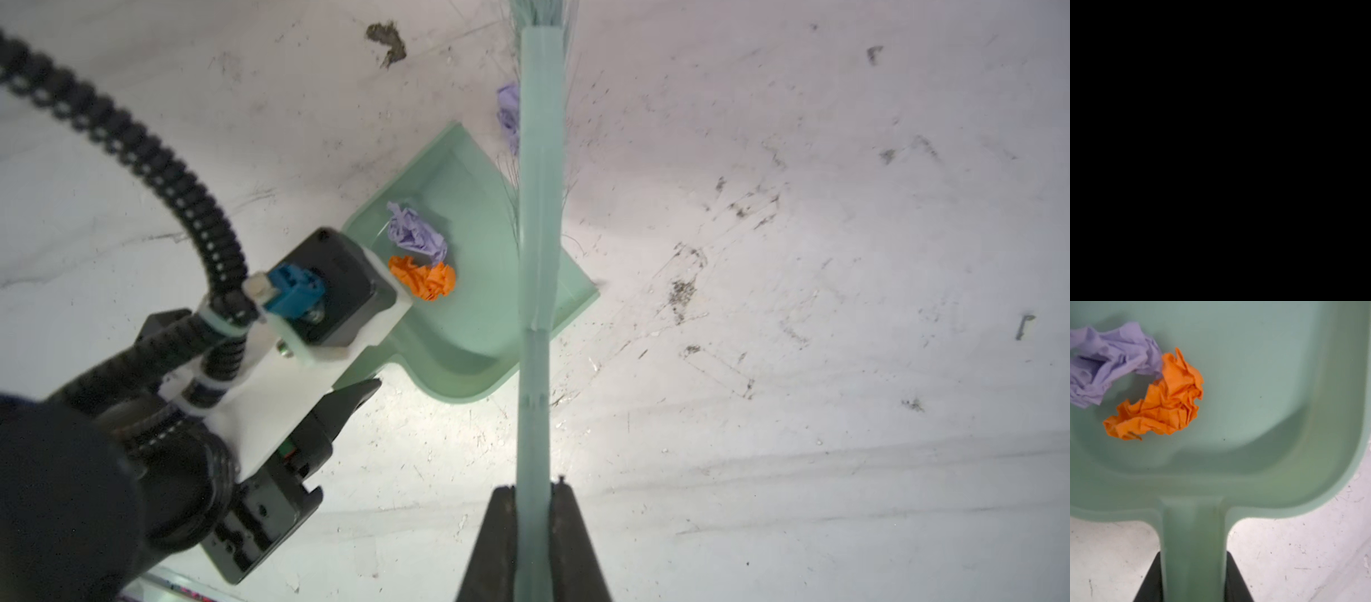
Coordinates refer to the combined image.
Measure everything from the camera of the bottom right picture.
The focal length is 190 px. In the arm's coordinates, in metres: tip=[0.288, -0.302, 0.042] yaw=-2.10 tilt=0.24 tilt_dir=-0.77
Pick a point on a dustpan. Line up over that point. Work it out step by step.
Dustpan: pixel (1251, 404)
Where the gripper would land: (1193, 565)
Offset right in the image ≈ 0.031 m
Offset up in the image ≈ 0.072 m
Image right, in the arm's axes = (cos(yaw), sin(yaw)) = (cos(-2.10), sin(-2.10)) = (-0.505, -0.863)
Image up, in the arm's axes = (-sin(yaw), cos(yaw)) = (0.863, -0.505)
Move = offset right × image right + offset up × image up = 0.031 × (-0.505, -0.863) + 0.072 × (0.863, -0.505) = (0.046, -0.063) m
New position = tip + move = (0.288, -0.302) + (0.046, -0.063) = (0.334, -0.365) m
Length of the move = √(0.046² + (-0.063)²) = 0.078 m
Lined up to begin with (within 0.02 m)? 0.078 ≥ 0.02, so no
